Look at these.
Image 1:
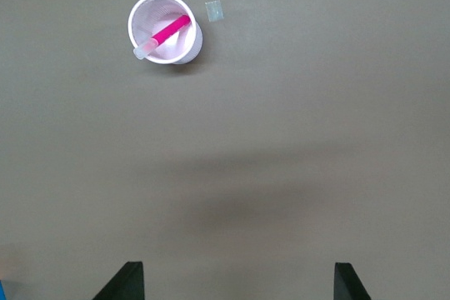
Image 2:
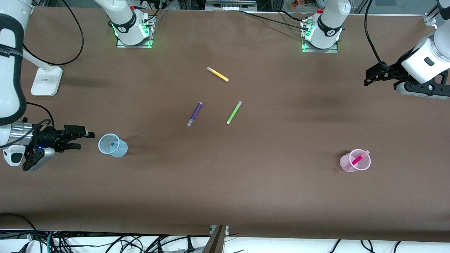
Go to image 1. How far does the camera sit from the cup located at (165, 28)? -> 46.6 cm.
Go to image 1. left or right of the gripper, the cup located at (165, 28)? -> Left.
